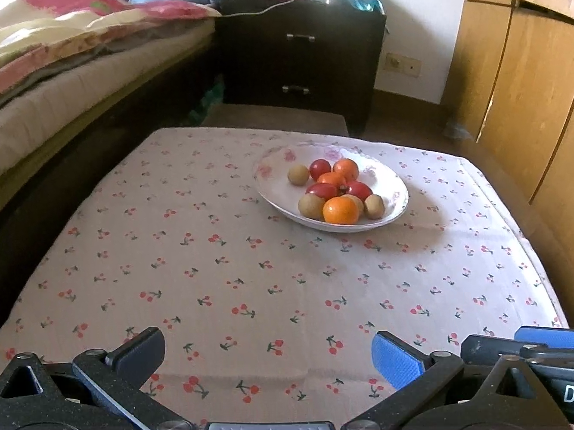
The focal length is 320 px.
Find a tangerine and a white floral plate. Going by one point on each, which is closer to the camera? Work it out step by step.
Tangerine: at (341, 210), depth ≈ 30.6 cm
White floral plate: at (270, 171), depth ≈ 38.5 cm
Depths: 30.6 < 38.5
Answer: tangerine
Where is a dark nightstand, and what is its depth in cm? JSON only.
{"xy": [298, 54], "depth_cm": 93.4}
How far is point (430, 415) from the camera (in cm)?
6.0
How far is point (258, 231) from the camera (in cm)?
33.3
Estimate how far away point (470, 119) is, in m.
1.05
